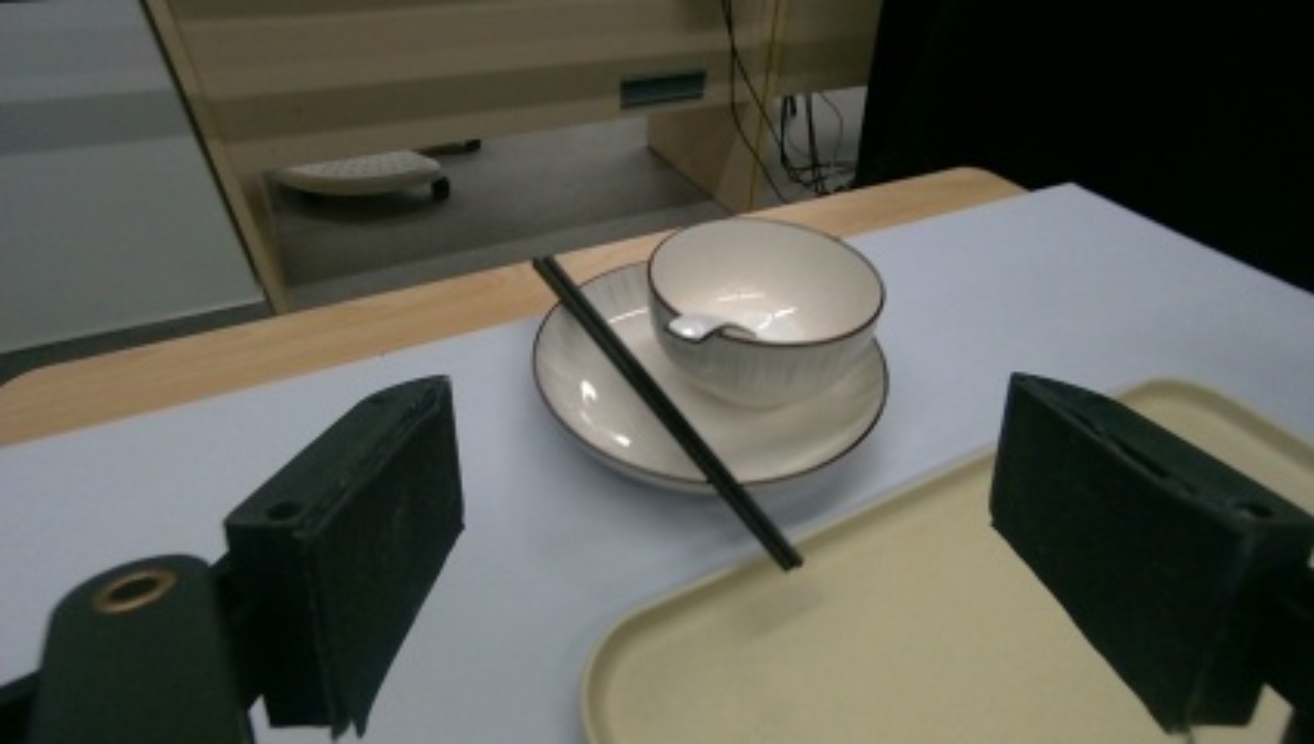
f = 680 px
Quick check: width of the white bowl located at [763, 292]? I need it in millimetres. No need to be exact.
107 millimetres
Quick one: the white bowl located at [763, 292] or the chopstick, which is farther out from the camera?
the white bowl
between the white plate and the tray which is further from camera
the white plate
